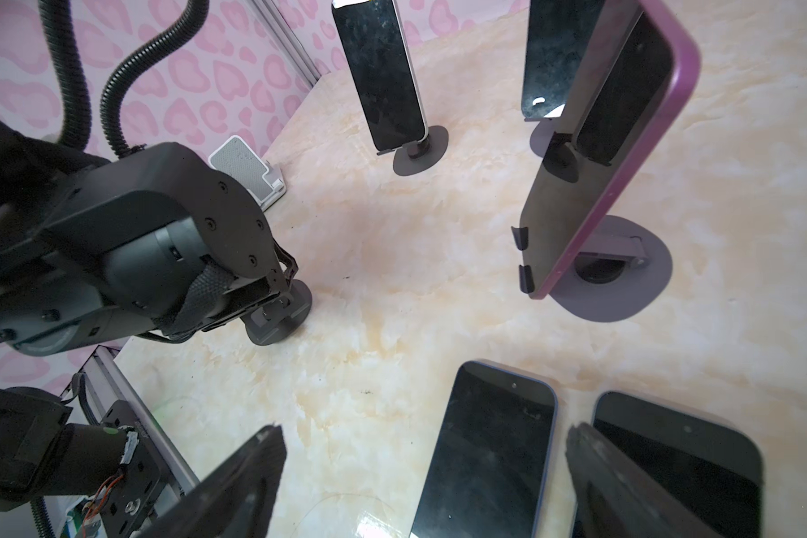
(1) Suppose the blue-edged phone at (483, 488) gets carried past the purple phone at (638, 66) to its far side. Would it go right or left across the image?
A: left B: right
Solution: B
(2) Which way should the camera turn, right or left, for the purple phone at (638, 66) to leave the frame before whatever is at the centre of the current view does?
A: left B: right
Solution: A
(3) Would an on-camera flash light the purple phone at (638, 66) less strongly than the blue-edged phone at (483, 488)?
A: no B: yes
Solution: A
